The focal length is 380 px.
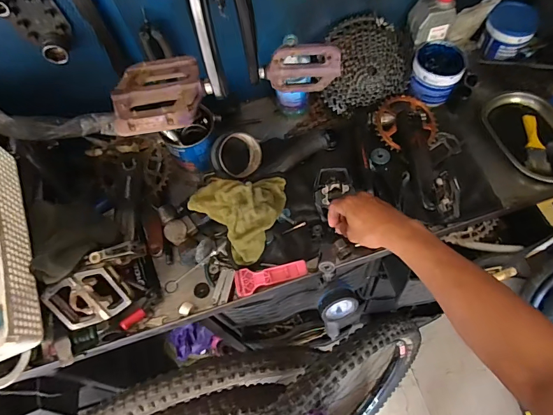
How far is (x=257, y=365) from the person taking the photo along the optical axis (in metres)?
0.772

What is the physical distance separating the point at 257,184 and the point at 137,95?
0.274 m

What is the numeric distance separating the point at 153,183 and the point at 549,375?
2.124ft

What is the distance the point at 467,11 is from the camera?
71.3 cm

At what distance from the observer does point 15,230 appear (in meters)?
0.557

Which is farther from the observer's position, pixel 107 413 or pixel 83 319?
pixel 107 413

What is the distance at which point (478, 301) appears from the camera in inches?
15.69

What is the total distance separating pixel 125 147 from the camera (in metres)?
0.743

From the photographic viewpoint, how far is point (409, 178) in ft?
2.178

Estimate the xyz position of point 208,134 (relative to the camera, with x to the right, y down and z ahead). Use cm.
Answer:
(-12.0, -13.4, 69.3)

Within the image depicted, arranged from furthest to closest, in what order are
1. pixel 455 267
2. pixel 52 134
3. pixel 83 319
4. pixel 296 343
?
pixel 296 343 → pixel 52 134 → pixel 83 319 → pixel 455 267

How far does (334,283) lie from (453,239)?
314 millimetres

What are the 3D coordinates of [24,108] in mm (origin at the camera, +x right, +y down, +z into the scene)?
(-396, -158, 628)

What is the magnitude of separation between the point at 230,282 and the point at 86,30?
1.484 feet

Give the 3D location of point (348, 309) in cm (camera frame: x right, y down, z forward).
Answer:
(11.4, 15.7, 58.0)

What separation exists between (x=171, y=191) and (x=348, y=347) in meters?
0.466

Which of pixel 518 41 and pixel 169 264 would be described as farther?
pixel 518 41

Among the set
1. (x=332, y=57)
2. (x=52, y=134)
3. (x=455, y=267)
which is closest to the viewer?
(x=455, y=267)

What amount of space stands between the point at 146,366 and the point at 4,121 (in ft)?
2.553

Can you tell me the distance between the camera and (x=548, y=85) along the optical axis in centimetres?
74.2

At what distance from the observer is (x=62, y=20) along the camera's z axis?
22.80 inches

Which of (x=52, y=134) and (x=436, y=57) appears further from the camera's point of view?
(x=436, y=57)

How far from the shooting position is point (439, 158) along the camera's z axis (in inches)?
28.57
